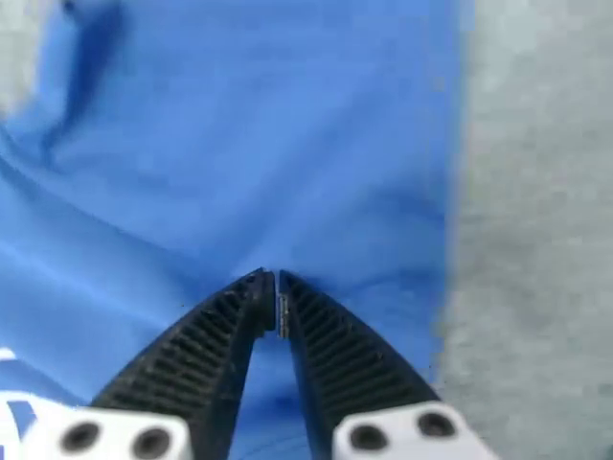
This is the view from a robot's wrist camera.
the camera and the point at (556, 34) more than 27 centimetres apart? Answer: No.
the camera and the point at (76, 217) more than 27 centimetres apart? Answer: No.
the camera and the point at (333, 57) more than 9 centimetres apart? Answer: Yes.
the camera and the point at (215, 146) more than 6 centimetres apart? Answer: Yes.
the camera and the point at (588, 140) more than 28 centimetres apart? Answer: No.
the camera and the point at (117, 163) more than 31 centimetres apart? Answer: No.
